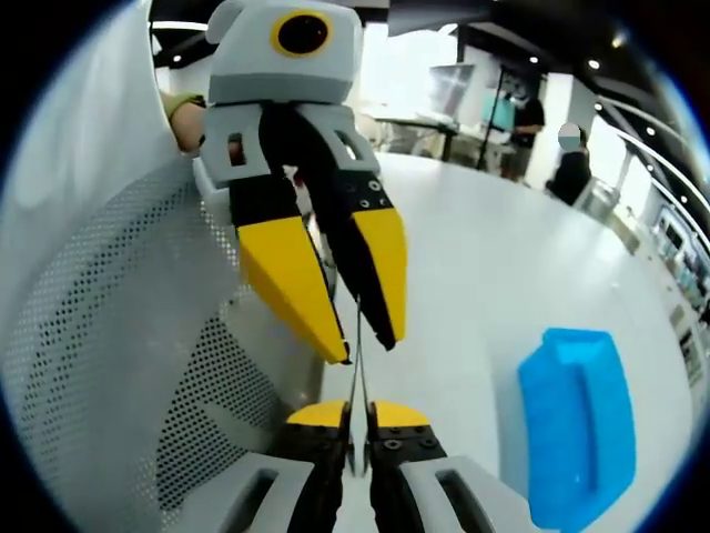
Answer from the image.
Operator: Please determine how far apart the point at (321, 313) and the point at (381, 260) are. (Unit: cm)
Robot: 2.7
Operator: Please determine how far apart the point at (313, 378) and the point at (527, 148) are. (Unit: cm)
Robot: 258.6
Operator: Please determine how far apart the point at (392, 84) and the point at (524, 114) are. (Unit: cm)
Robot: 231.4
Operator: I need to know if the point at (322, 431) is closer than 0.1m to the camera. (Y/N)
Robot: Y
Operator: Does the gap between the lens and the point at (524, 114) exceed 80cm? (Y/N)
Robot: Y
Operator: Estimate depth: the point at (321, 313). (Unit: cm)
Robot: 6.6
